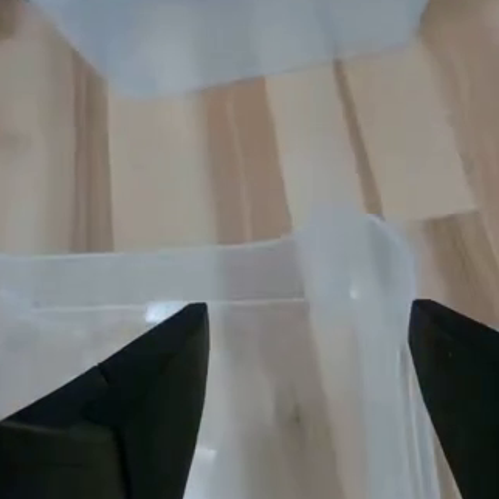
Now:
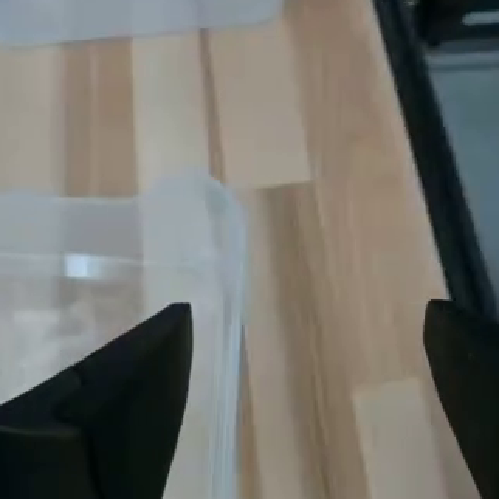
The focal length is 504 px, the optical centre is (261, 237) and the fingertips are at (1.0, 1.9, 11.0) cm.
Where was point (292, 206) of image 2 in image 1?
[457, 233]
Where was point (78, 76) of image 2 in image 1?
[217, 122]
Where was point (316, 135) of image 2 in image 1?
[473, 156]
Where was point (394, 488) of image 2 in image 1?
out of view
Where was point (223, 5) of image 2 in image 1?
[358, 31]
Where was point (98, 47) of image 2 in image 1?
[232, 90]
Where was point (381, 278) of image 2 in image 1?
out of view
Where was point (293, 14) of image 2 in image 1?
[429, 34]
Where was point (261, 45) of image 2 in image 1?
[400, 70]
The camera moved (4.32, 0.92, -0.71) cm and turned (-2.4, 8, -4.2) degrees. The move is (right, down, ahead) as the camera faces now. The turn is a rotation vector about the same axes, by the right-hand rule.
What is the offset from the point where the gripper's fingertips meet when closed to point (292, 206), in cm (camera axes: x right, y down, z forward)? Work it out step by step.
In image 1: (457, 233)
Lens distortion: small
Corrected for the turn = (457, 233) rotated by (2.4, -8, 4.2) degrees = (380, 224)
Parallax in x = 380 - 292 = 88 px
Pixels from centre = 380 - 261 = 119 px
Depth = (focal length * move right - pixels from centre * move ahead) / parallax = (504 * 4.32 - 119 * (-0.71)) / 88 = (2177.28 - (-84.49)) / 88 = 2261.77 / 88 = 25.7 cm
Right of the camera = (x - centre x) * depth / focal length = (292 - 261) * 25.7 / 504 = 1.6 cm
Down from the camera = (y - centre y) * depth / focal length = (206 - 237) * 25.7 / 504 = -1.6 cm
Offset = (right, down, depth) - fingertips = (1.6, -1.6, 25.7) - (1.0, 1.9, 11.0) = (0.6, -3.5, 14.7) cm
Between the fingers? no
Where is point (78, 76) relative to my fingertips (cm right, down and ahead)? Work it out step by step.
In image 1: (217, 122)
Lens distortion: small
Corrected for the turn = (217, 122) rotated by (2.4, -8, 4.2) degrees = (154, 91)
Parallax in x = 154 - 78 = 76 px
Pixels from centre = 154 - 261 = -107 px
Depth = (focal length * move right - pixels from centre * move ahead) / parallax = (504 * 4.32 - (-107) * (-0.71)) / 76 = (2177.28 - 75.97) / 76 = 2101.31 / 76 = 27.6 cm
Right of the camera = (x - centre x) * depth / focal length = (78 - 261) * 27.6 / 504 = -10.0 cm
Down from the camera = (y - centre y) * depth / focal length = (76 - 237) * 27.6 / 504 = -8.8 cm
Offset = (right, down, depth) - fingertips = (-10.0, -8.8, 27.6) - (1.0, 1.9, 11.0) = (-11.0, -10.7, 16.6) cm
Between the fingers? no
